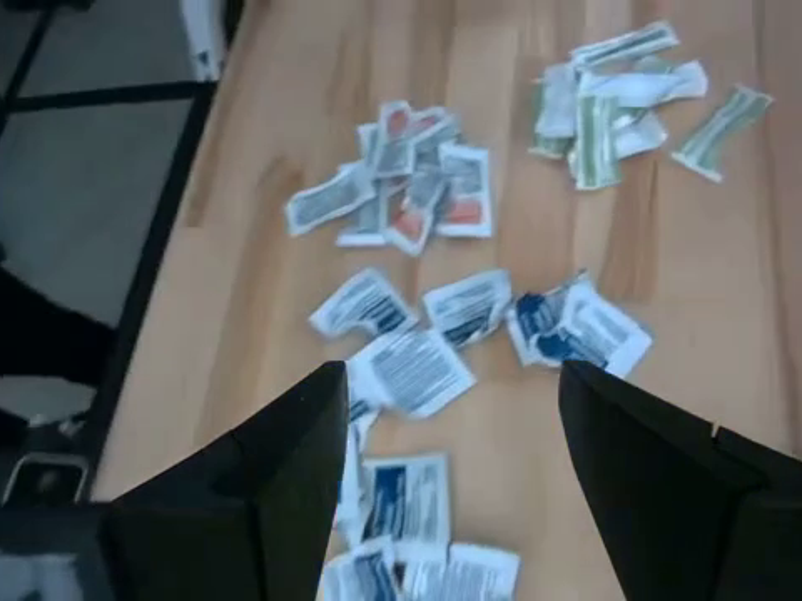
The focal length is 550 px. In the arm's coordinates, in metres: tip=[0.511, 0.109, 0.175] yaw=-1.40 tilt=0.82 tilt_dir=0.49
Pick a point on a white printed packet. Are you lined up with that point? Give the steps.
White printed packet: pixel (408, 364)
Going straight down, the gripper lands at: (552, 479)
Gap right in the image ≈ -0.069 m
Gap up in the image ≈ 0.061 m
Image right, in the arm's axes = (cos(yaw), sin(yaw)) = (cos(-1.40), sin(-1.40)) = (0.170, -0.985)
Image up, in the arm's axes = (-sin(yaw), cos(yaw)) = (0.985, 0.170)
Move = gap right × image right + gap up × image up = -0.069 × (0.170, -0.985) + 0.061 × (0.985, 0.170) = (0.048, 0.078) m
New position = tip + move = (0.511, 0.109) + (0.048, 0.078) = (0.559, 0.187) m
Distance to move = √(0.048² + 0.078²) = 0.092 m
Lined up (within 0.02 m)? 0.092 ≥ 0.02, so no
